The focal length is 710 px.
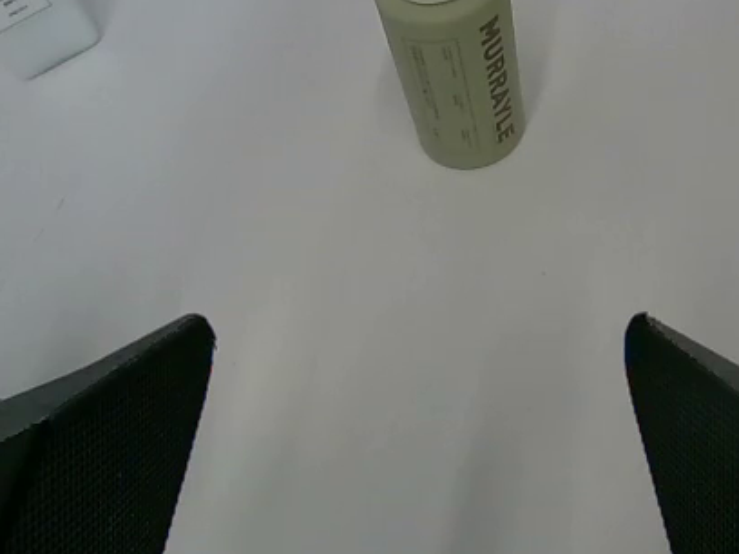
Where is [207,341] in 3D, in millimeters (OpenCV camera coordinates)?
(-35, 14, 158)

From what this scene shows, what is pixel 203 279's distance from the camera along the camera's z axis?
1.432 ft

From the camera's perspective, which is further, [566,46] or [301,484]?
[566,46]

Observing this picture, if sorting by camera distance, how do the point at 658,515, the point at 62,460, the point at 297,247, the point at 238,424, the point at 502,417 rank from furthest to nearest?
the point at 297,247, the point at 238,424, the point at 502,417, the point at 658,515, the point at 62,460

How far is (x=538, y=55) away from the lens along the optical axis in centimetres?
45.2

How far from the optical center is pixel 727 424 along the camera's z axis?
0.327 ft

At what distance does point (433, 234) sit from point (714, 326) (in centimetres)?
15.7

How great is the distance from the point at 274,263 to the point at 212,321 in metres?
0.049

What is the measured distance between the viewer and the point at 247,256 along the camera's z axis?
436 mm

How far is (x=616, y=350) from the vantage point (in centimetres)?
34.3

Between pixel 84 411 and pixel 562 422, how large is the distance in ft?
0.891

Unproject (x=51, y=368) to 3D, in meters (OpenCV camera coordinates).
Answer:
(-0.188, 0.054, 0.437)

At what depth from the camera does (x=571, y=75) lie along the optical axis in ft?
1.433

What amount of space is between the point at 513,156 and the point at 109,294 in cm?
26.2

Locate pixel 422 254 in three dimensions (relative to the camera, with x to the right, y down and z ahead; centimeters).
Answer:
(3.1, -1.3, 40.1)

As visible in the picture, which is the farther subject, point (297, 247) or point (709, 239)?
point (297, 247)

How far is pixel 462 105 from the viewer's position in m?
0.378

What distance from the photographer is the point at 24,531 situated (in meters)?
0.087

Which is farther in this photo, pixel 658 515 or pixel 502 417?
pixel 502 417

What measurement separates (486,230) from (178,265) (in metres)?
0.191

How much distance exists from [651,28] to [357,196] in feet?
0.718

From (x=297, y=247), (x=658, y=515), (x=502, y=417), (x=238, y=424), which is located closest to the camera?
(x=658, y=515)

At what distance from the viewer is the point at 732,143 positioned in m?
0.380
